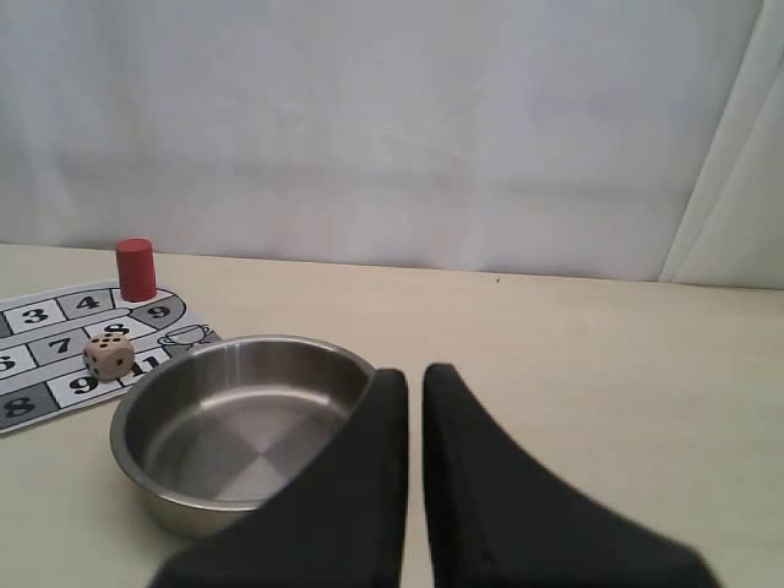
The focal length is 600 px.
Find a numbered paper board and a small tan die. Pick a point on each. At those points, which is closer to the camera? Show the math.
Numbered paper board: pixel (47, 327), depth ~ 55.5 cm
Small tan die: pixel (107, 355), depth ~ 47.8 cm
Depths: 47.8 < 55.5
Answer: small tan die
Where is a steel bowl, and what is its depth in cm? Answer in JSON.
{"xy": [216, 429], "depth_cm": 44.0}
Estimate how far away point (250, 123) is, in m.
0.655
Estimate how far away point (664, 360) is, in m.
0.573
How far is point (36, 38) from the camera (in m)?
0.618
